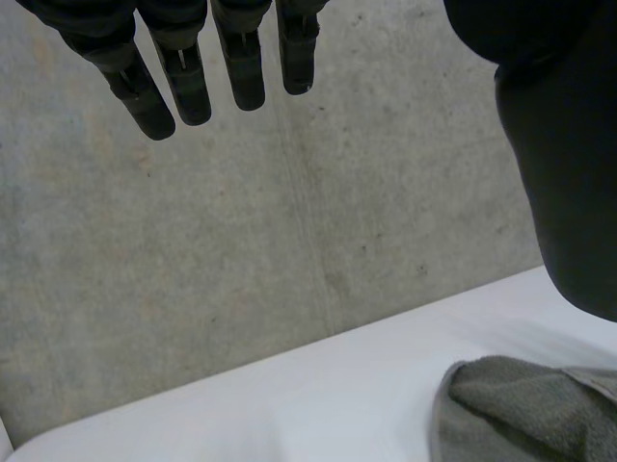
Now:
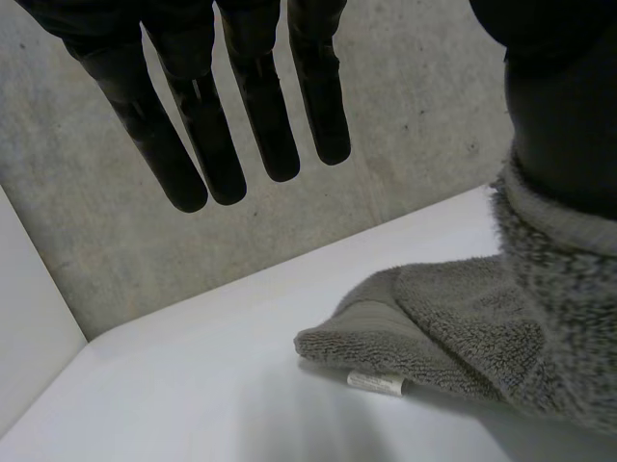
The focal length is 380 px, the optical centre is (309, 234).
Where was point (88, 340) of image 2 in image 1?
[14, 447]
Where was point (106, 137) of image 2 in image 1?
[71, 236]
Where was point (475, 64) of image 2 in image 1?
[428, 198]
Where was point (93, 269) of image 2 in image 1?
[34, 367]
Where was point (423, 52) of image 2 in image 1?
[383, 184]
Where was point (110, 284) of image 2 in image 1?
[50, 384]
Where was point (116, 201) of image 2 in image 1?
[71, 299]
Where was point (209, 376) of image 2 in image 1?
out of view
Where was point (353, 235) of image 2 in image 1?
[306, 345]
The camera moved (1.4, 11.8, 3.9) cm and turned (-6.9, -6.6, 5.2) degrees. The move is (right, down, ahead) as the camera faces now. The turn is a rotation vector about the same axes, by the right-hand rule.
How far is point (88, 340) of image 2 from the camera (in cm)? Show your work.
Same point in image 1: (14, 447)
Lens distortion: small
Without the rotation = (14, 447) rotated by (6.9, 6.6, -5.2) degrees = (108, 398)
Shift in y = 398 - 340 = 58 px
Pixels from centre = 398 - 234 = 164 px
Depth = (focal length * move down - pixels from centre * move ahead) / shift = (380 * 11.8 - 164 * 3.9) / 58 = (4484 - 639.6) / 58 = 3844.4 / 58 = 66.3 cm
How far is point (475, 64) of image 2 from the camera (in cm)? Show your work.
Same point in image 1: (428, 198)
Lens distortion: small
Without the rotation = (428, 198) rotated by (6.9, 6.6, -5.2) degrees = (475, 135)
Shift in y = 135 - 64 = 71 px
Pixels from centre = 135 - 234 = -99 px
Depth = (focal length * move down - pixels from centre * move ahead) / shift = (380 * 11.8 - (-99) * 3.9) / 71 = (4484 - (-386.1)) / 71 = 4870.1 / 71 = 68.6 cm
